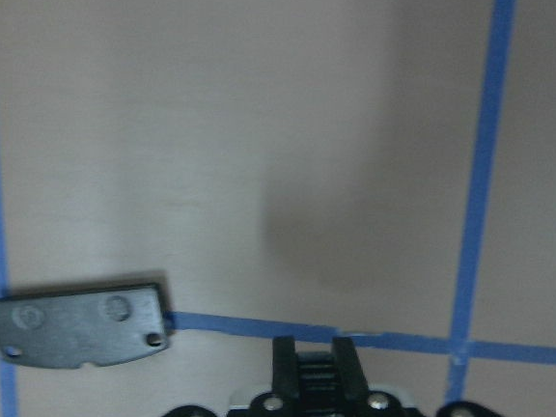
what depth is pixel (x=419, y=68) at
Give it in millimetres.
Its depth is about 207 millimetres.
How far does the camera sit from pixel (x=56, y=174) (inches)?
Looks like 8.7 inches.
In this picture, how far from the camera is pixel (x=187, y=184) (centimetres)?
It's roughly 22.0 centimetres from the lens.
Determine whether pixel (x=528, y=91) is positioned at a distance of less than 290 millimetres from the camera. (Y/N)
Y
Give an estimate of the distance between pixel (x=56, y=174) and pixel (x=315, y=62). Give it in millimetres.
Straight line: 137 millimetres.
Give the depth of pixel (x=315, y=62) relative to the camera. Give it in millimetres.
Close to 208 millimetres.
